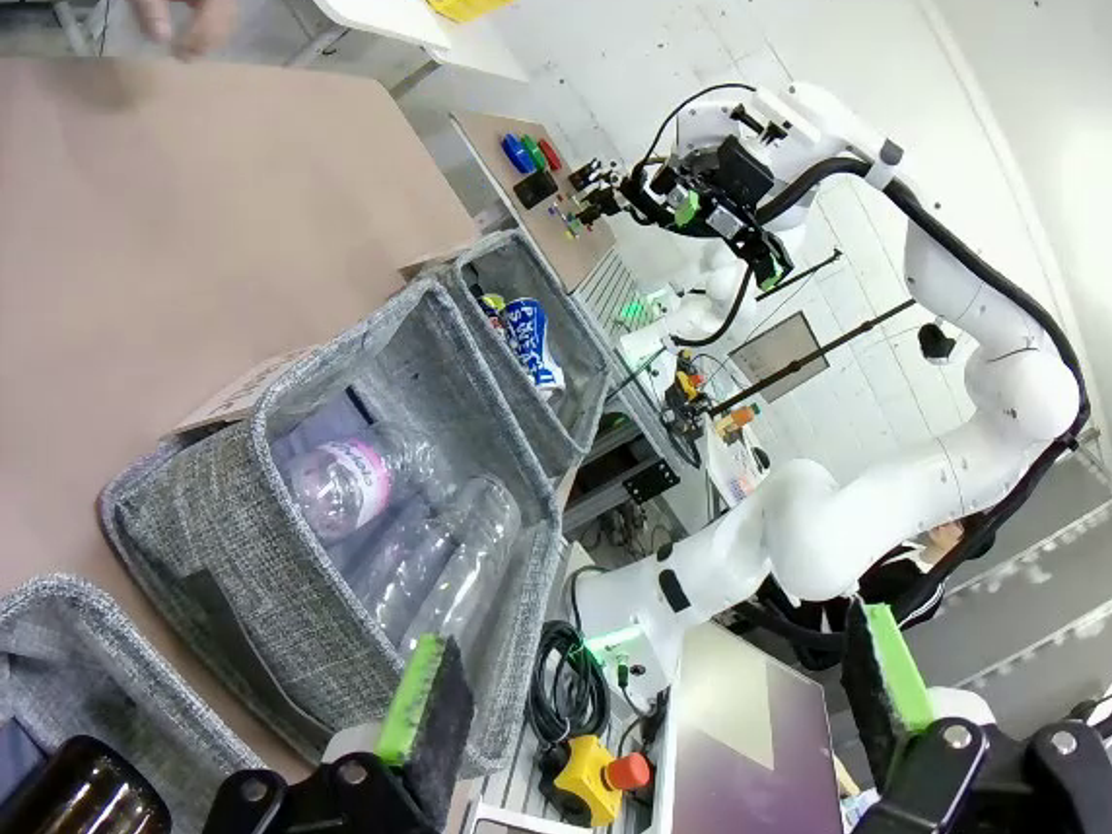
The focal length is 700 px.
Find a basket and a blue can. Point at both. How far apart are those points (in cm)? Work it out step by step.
Basket: at (459, 0), depth ≈ 160.2 cm
Blue can: at (525, 312), depth ≈ 78.5 cm
Difference across the image ≈ 110.3 cm
Depth difference = 160.2 − 78.5 = 81.7 cm
Distance = √(difference across the image² + depth difference²) = √(110.3² + 81.7²) = 137.3 cm
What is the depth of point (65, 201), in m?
0.319
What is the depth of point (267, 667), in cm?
28.1
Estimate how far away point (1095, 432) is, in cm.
343.4
